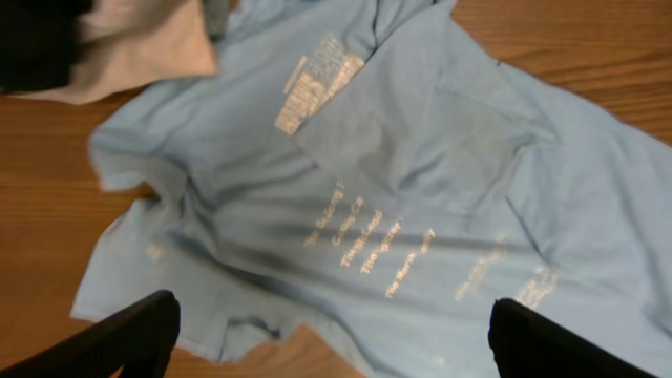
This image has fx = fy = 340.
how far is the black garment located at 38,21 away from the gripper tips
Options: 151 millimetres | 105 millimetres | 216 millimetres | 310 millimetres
216 millimetres
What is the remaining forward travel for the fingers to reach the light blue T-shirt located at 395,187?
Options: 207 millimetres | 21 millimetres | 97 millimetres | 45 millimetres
207 millimetres
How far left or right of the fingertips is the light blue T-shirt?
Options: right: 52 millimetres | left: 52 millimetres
right: 52 millimetres
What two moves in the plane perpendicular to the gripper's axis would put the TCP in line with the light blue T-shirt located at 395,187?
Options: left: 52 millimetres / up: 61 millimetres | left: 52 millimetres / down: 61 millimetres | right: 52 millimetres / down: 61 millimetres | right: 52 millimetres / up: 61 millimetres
right: 52 millimetres / down: 61 millimetres
